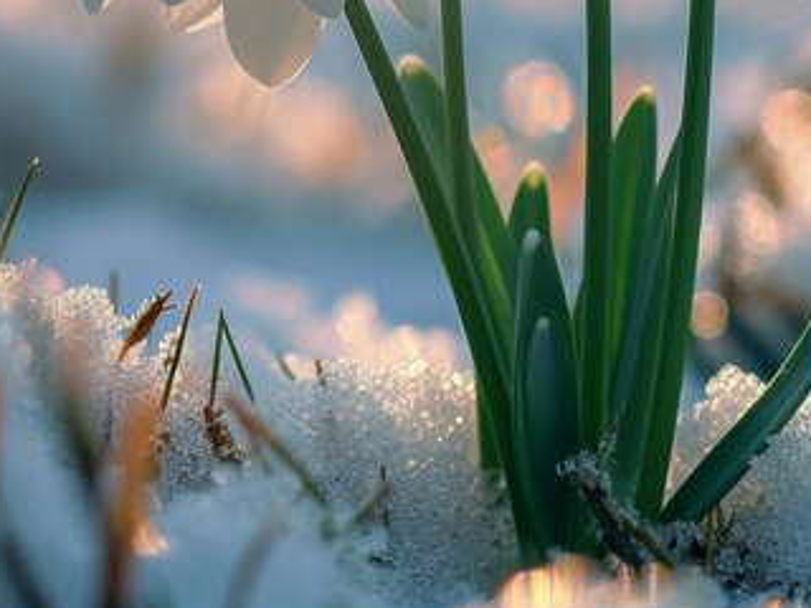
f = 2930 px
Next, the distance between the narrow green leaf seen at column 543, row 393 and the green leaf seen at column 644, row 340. approx. 25 millimetres
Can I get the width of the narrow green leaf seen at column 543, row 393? approx. 8 millimetres
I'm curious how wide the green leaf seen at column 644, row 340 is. approx. 5 millimetres
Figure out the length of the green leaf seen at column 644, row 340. approx. 46 millimetres
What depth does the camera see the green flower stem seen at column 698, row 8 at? approx. 361 millimetres
